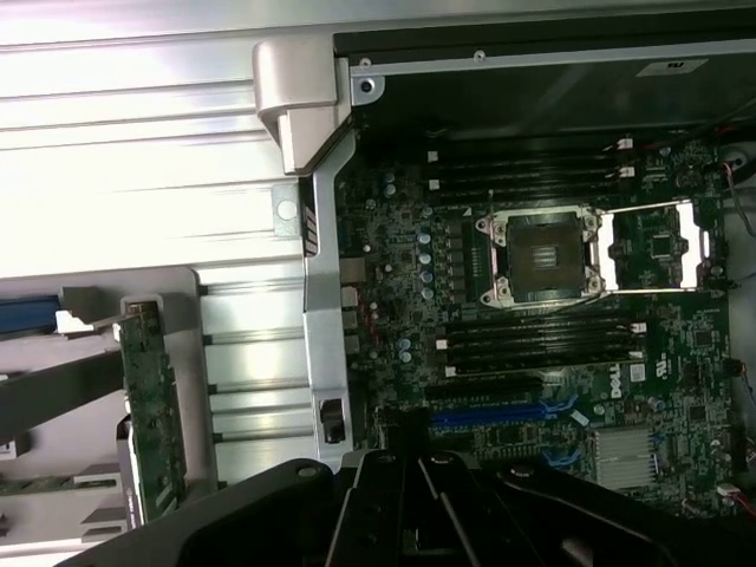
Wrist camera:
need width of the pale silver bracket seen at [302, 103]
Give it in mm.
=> roughly 42 mm
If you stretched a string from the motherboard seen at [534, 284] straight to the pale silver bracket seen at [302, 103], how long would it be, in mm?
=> roughly 228 mm
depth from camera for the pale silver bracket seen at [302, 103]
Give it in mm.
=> roughly 200 mm
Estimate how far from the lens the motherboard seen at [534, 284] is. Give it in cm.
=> roughly 35.2 cm
